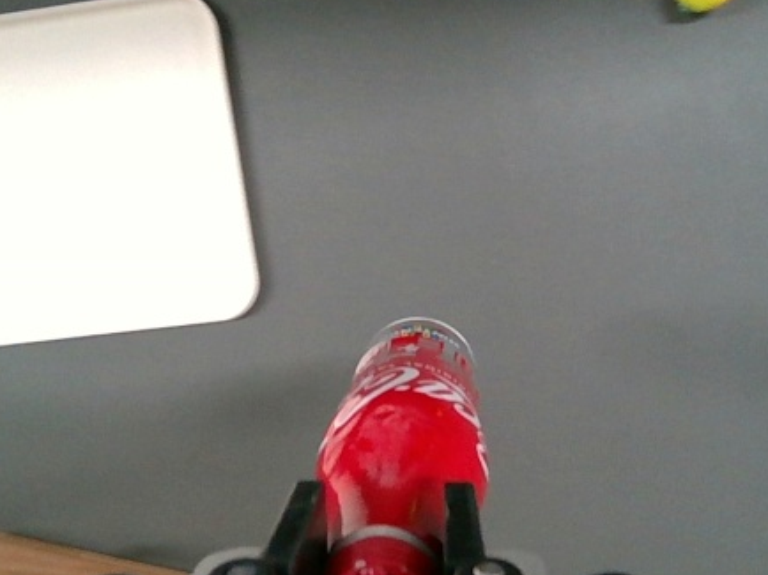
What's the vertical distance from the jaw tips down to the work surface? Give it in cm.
About 40.8 centimetres.
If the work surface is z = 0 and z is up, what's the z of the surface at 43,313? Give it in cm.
About 0.0 centimetres.
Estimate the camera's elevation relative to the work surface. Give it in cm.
About 55.2 centimetres.
